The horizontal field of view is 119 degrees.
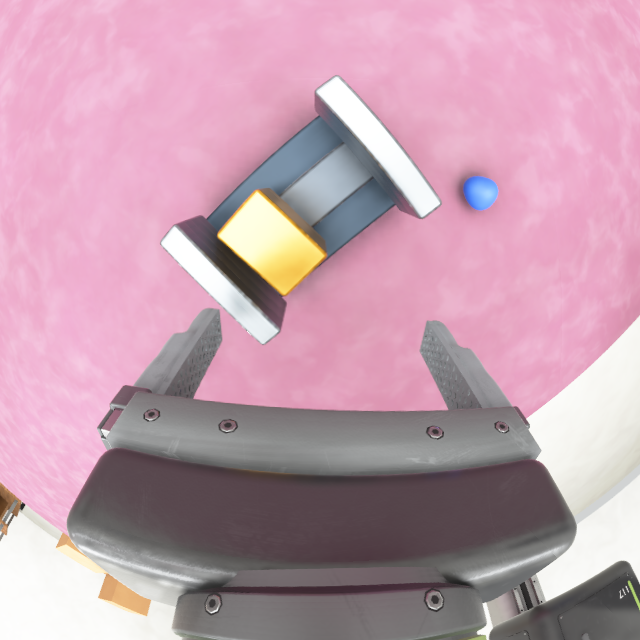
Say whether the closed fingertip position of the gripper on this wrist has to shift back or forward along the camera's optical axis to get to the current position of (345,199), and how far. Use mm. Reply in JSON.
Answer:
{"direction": "forward", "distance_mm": 47}

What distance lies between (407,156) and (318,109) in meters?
0.064

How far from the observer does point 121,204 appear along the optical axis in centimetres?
23.2

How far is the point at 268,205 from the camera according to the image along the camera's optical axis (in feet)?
0.555

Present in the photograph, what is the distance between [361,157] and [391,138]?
34 millimetres

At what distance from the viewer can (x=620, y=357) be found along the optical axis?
1367 millimetres

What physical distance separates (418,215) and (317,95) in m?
0.087

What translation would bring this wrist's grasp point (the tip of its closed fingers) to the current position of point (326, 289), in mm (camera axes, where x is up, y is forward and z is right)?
(33, 108, 4)

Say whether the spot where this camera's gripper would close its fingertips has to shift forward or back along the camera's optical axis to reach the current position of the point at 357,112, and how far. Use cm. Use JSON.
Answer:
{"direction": "back", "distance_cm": 2.8}

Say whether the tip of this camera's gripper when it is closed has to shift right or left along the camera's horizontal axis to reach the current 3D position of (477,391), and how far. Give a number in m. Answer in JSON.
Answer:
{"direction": "right", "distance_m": 0.058}

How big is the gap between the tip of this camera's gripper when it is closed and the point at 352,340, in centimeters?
13.5

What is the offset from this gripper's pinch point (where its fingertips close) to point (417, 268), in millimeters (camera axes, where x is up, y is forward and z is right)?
(52, 99, 85)

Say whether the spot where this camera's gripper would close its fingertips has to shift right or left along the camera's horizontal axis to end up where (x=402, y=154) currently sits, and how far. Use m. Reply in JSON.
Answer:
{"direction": "right", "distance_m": 0.043}

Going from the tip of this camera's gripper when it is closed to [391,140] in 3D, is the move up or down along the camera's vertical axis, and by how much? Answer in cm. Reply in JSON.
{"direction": "up", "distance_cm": 10.1}

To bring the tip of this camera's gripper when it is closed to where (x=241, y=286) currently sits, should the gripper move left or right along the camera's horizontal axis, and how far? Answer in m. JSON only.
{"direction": "left", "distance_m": 0.050}

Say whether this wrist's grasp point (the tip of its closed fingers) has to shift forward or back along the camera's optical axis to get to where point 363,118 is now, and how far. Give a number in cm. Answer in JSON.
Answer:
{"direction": "back", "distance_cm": 2.7}

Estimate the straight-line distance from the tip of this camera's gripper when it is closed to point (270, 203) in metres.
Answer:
0.080

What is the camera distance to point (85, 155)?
0.206 metres

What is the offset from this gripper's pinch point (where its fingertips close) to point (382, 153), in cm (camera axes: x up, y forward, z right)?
(9.4, -1.8, 3.1)

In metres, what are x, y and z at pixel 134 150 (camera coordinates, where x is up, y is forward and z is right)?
(0.151, 0.211, -0.165)
